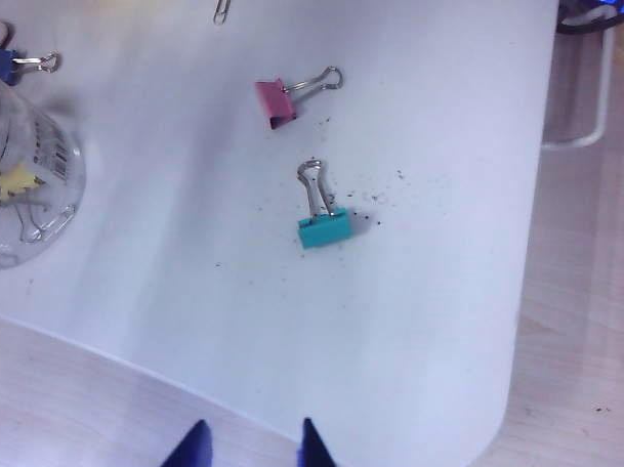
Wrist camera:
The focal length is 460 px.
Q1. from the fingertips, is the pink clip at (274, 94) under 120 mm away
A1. No.

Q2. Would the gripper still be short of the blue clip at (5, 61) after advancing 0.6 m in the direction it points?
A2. No.

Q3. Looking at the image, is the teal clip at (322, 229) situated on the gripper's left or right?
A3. Going by the photo, right.

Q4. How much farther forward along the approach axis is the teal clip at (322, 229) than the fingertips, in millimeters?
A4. About 137 mm, forward only.

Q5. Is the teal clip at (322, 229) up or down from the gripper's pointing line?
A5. It's down.

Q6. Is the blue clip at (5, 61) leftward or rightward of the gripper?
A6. Confirmed: left.

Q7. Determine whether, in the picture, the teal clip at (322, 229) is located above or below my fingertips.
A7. The teal clip at (322, 229) appears above the fingertips in the picture.

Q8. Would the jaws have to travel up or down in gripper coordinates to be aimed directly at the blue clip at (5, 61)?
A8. It's up.

